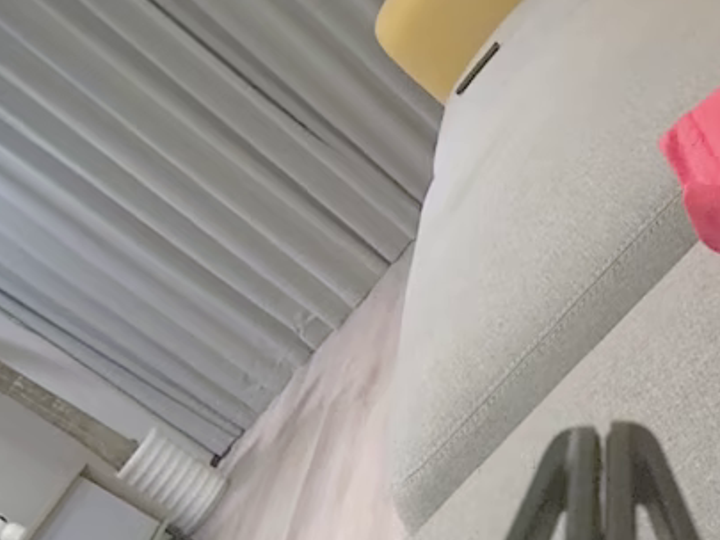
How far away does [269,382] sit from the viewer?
14.260 ft

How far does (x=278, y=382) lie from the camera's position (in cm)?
434.1

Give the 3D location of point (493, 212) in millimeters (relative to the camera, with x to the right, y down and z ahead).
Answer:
(138, -61, 927)

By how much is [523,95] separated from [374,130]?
8.609ft

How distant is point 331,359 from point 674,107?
3.079 meters

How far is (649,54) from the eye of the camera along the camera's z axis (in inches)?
32.97

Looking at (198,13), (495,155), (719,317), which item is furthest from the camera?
(198,13)

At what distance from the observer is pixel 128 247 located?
166.75 inches

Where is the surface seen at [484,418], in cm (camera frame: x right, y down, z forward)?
(9.4, 11.4, 67.3)

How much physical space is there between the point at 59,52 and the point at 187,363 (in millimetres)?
1388

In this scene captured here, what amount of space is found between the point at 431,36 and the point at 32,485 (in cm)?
218.6

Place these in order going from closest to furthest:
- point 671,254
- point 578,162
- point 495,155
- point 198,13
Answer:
point 671,254 → point 578,162 → point 495,155 → point 198,13

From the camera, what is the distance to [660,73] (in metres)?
0.756

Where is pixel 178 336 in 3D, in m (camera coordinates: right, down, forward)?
(-0.795, 0.317, 4.338)

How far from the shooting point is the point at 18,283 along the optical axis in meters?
4.347

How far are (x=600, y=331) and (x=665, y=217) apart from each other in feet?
0.316

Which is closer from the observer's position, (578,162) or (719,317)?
(719,317)

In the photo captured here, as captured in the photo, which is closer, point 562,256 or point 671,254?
point 671,254

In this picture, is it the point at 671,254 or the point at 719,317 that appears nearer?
the point at 719,317

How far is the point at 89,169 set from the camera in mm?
4145

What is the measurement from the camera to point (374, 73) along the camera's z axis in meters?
3.864

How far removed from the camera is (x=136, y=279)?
168.22 inches

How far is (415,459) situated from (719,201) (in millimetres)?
510
